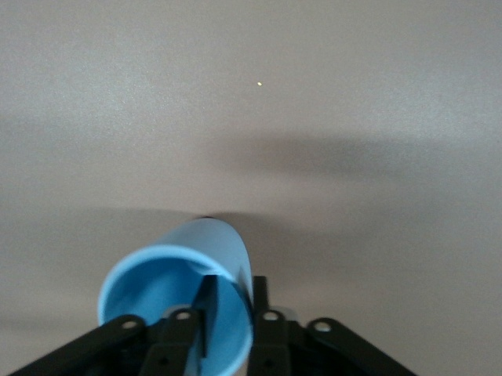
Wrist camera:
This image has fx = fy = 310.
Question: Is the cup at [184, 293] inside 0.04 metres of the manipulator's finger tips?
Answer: No

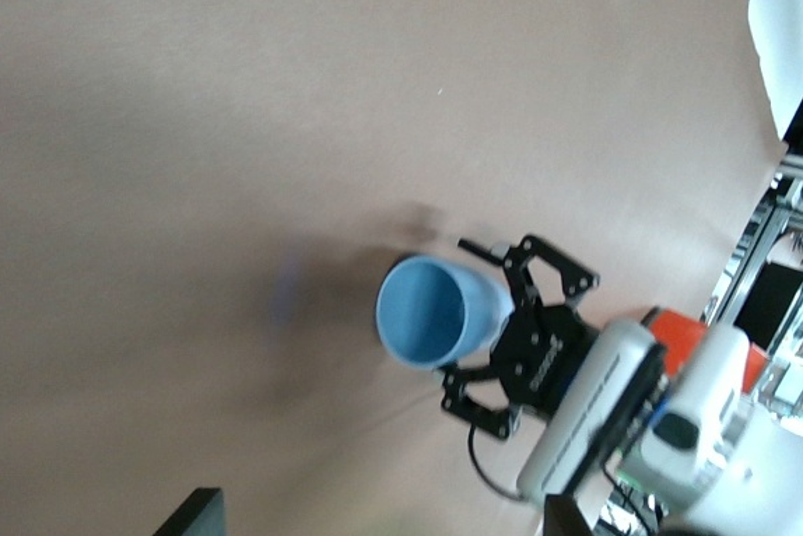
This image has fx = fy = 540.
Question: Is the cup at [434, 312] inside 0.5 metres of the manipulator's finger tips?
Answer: Yes

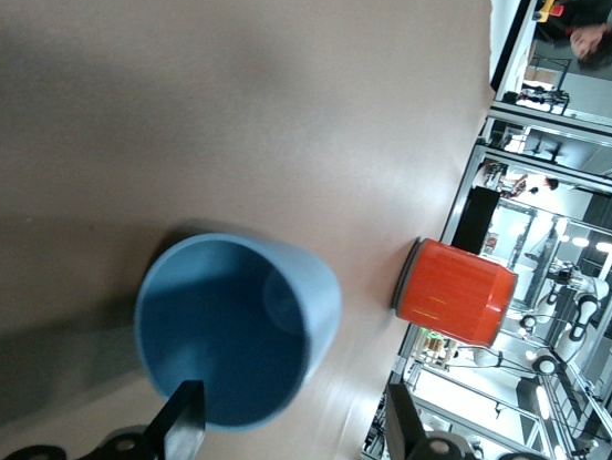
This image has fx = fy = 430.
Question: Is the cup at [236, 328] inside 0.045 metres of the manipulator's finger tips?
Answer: No

